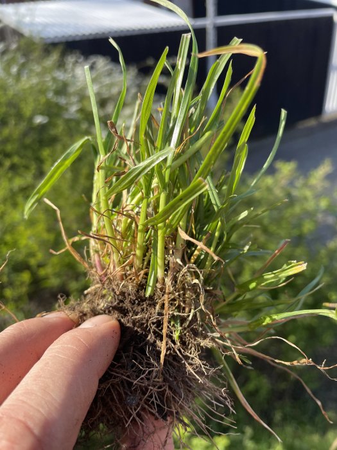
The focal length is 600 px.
[request] Hey, which is nearer the camera, the green leaf at (240, 104) or the exposed root at (156, 356)?
[reply] The green leaf.
[request] Which sits in front relative to the camera, the spot at pixel (171, 321) or the spot at pixel (44, 382)?
[reply] The spot at pixel (44, 382).
[request] How far is the grass blade at (149, 103) from me, looking through this camera?
[reply] About 0.226 m.
[request] Find the real distance, not the image one, between the grass blade at (149, 103) and the green leaf at (240, 104).
[reply] About 0.050 m.
[request] Estimate how far from the lens the spot at pixel (131, 238) is.
[reply] About 0.250 m.
[request] What's the spatial distance between the spot at pixel (44, 382) and the exposed root at (156, 356)?
[reply] About 0.052 m.
[request] What is the depth value of the spot at pixel (121, 353)?
[reply] About 0.250 m.
